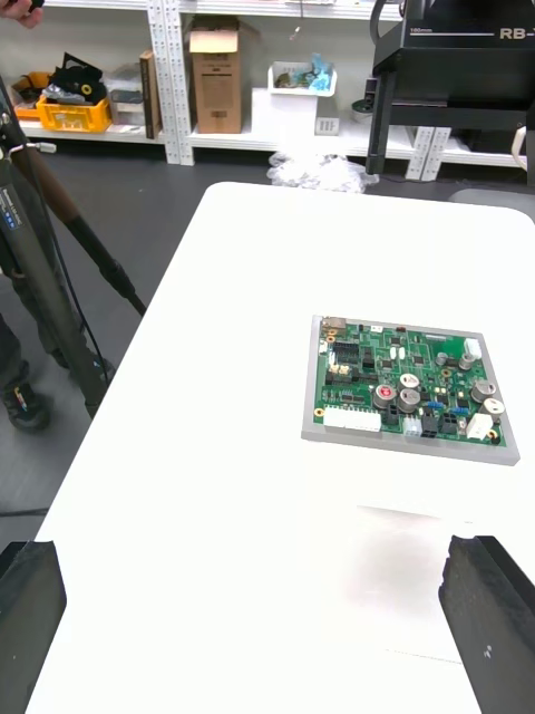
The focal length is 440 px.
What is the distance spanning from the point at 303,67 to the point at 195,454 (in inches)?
95.72

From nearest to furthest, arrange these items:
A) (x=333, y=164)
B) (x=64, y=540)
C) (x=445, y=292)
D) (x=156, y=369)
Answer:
(x=64, y=540)
(x=156, y=369)
(x=445, y=292)
(x=333, y=164)

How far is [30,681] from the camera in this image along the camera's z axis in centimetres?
8.4

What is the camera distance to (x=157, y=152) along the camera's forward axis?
2.696 m

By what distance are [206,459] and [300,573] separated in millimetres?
174

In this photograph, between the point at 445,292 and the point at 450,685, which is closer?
the point at 450,685

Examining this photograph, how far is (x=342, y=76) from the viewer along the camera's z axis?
2.369 meters

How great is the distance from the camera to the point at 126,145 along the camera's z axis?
274.8 cm

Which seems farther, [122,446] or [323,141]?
[323,141]

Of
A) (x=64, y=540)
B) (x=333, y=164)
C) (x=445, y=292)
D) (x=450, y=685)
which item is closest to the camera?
(x=450, y=685)

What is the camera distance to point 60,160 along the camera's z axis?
2.593m

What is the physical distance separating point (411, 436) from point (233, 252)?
565 millimetres

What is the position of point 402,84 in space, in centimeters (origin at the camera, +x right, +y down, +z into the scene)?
(9.4, -18.4, 29.3)

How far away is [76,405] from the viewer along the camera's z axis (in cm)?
150.6

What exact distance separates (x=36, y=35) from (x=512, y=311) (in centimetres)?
292.3

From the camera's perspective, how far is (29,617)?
0.082 meters

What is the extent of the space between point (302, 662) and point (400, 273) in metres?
0.641

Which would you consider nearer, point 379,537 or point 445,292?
point 379,537

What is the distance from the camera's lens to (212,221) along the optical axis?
0.931 meters

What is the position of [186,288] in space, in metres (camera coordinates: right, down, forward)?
(-0.136, -0.119, 0.775)

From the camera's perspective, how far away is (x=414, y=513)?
50.5cm

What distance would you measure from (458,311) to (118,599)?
65.4cm

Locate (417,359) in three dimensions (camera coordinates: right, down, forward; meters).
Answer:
(0.164, 0.005, 0.468)
